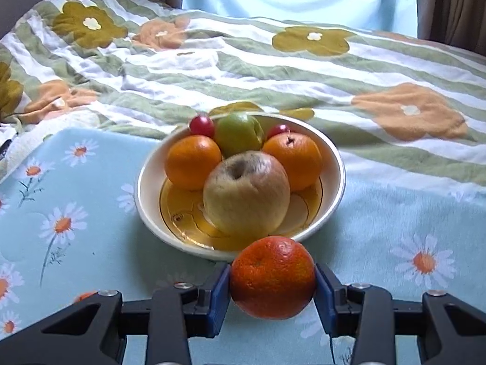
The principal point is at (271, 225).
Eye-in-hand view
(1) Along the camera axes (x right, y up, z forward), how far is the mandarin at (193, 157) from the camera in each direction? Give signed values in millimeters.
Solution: (-72, 30, 325)
